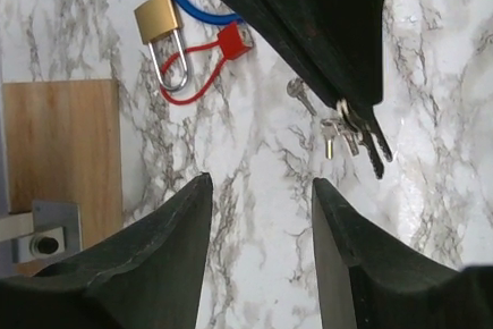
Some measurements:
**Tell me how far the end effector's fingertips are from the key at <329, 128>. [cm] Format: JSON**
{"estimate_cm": 31.7}

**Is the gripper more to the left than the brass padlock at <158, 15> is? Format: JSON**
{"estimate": false}

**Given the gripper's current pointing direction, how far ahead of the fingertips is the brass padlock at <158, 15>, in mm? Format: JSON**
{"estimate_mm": 362}

